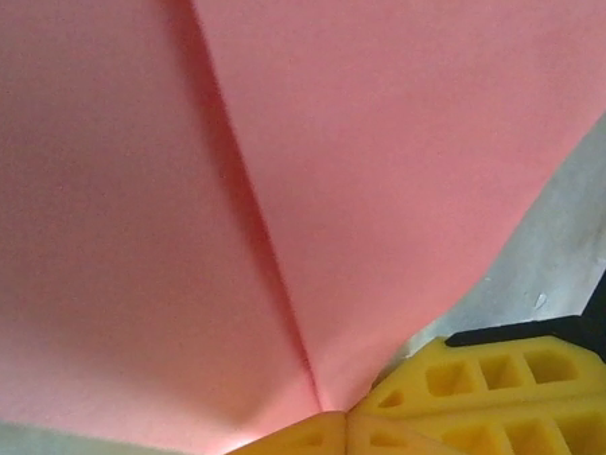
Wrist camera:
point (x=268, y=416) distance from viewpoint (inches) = 4.1
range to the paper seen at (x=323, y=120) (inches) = 3.2
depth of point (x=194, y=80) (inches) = 2.6
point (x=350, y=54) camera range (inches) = 3.1
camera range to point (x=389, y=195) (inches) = 4.0
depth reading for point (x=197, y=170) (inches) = 2.8
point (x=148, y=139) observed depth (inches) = 2.6
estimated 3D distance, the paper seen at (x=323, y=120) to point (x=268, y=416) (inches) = 2.3
